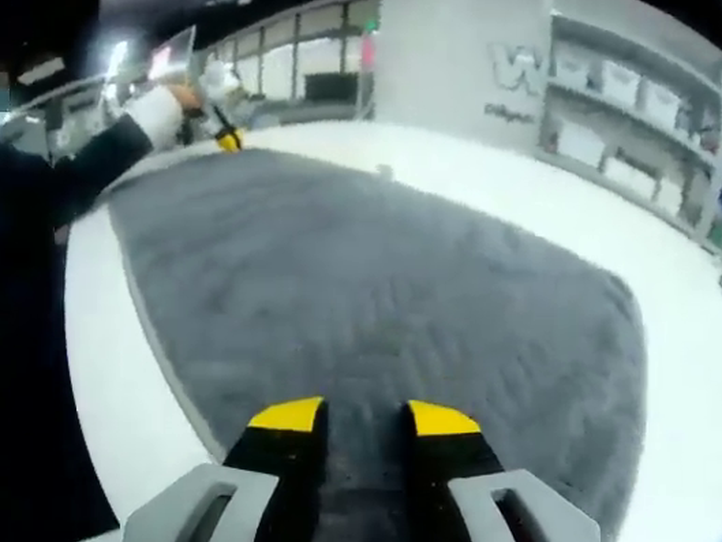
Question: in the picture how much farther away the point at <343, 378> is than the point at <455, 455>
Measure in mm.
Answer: 61

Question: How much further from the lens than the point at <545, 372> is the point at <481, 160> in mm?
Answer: 488

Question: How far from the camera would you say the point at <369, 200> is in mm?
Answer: 316

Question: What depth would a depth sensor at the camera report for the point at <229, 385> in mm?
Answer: 121

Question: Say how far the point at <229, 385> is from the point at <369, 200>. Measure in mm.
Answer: 247

